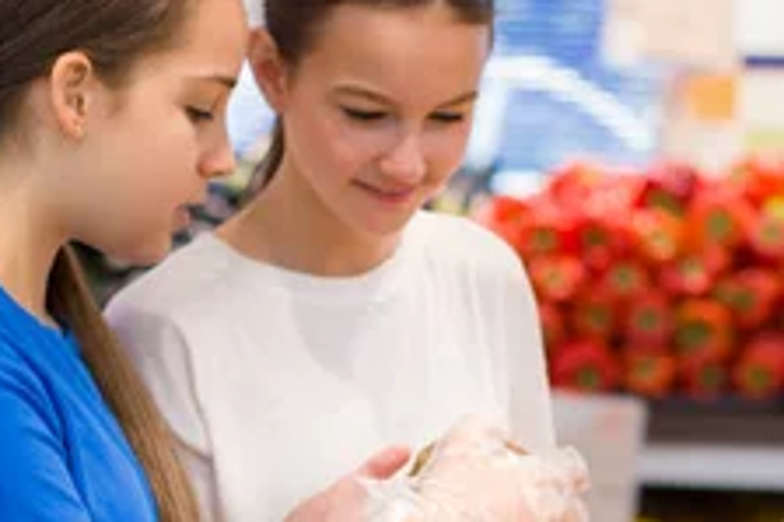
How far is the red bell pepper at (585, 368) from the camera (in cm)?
599.2
